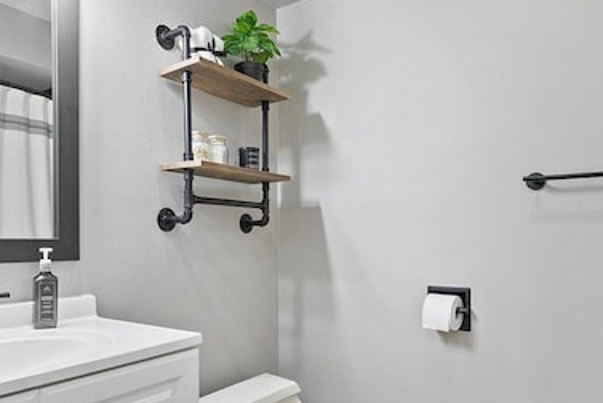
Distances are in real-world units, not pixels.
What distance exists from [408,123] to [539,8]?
21.6 inches

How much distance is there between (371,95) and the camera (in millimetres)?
1959

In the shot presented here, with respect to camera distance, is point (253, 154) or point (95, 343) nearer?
point (95, 343)

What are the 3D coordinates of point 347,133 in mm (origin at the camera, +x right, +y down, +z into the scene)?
(191, -279, 2009)

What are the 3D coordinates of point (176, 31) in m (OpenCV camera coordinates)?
(-0.44, -0.58, 1.67)

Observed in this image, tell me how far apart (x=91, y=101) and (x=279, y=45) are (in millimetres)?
1052

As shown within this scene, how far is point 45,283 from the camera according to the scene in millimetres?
1204

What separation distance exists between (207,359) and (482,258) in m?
1.08

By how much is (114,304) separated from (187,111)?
70 centimetres

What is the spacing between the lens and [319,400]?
2.01 m

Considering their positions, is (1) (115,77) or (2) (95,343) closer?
(2) (95,343)

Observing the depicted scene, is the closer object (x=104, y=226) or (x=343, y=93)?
(x=104, y=226)

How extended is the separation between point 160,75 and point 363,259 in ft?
3.44

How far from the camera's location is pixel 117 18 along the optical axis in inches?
61.0

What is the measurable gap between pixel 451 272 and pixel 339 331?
54cm

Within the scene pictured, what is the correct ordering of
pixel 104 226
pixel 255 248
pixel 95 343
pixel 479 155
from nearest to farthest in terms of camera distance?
1. pixel 95 343
2. pixel 104 226
3. pixel 479 155
4. pixel 255 248

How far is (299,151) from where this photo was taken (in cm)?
214

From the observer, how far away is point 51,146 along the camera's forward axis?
1343 mm

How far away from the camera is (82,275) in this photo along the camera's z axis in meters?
1.38

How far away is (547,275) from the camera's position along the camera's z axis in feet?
5.09

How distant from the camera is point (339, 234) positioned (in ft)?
6.57

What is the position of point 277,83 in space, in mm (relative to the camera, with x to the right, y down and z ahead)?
(-116, -536, 2222)

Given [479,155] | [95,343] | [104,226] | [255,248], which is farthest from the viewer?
[255,248]
